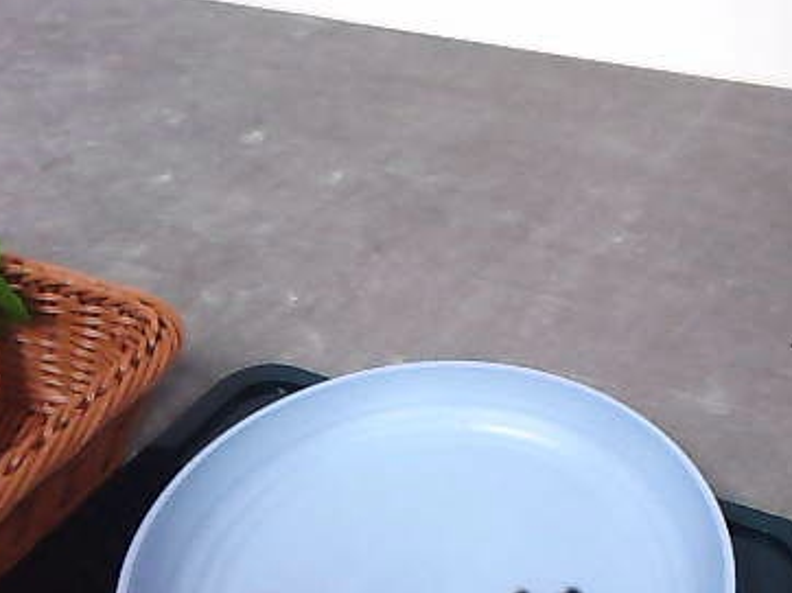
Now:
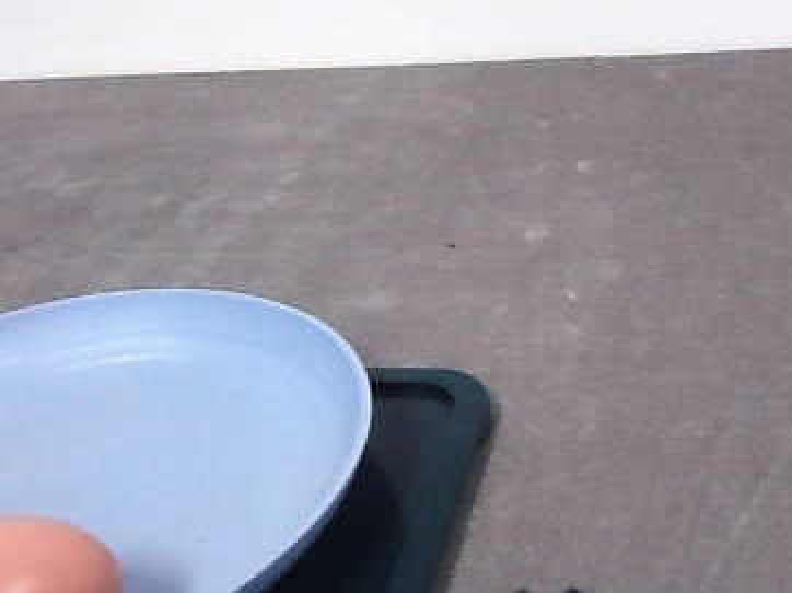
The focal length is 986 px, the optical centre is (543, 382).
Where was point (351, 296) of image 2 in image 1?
[691, 388]
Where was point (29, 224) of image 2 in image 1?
[391, 219]
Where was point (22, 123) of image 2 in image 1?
[382, 86]
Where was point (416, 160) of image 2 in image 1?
[761, 221]
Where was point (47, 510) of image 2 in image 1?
[418, 587]
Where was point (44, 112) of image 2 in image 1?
[402, 76]
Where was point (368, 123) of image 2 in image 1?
[713, 158]
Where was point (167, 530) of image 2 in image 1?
out of view
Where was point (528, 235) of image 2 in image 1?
out of view
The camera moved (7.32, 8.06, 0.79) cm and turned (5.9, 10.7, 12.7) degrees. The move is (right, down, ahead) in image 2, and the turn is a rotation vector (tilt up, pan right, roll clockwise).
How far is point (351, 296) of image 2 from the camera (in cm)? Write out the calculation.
Match in image 1: (691, 388)
Lens distortion: small
Without the rotation = (691, 388) rotated by (-5.9, -10.7, -12.7) degrees = (516, 477)
Disparity in y = 477 - 296 = 181 px
Pixels from centre = 477 - 382 = 95 px
Depth = (focal length · move down - pixels from centre · move ahead) / disparity = (986 · 8.06 - 95 · 0.79) / 181 = (7947.16 - 75.05) / 181 = 7872.11 / 181 = 43.5 cm
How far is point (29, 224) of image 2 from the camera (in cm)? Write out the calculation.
Match in image 1: (391, 219)
Lens distortion: small
Without the rotation = (391, 219) rotated by (-5.9, -10.7, -12.7) degrees = (176, 375)
Disparity in y = 375 - 224 = 151 px
Pixels from centre = 375 - 382 = -7 px
Depth = (focal length · move down - pixels from centre · move ahead) / disparity = (986 · 8.06 - (-7) · 0.79) / 151 = (7947.16 - (-5.53)) / 151 = 7952.69 / 151 = 52.7 cm
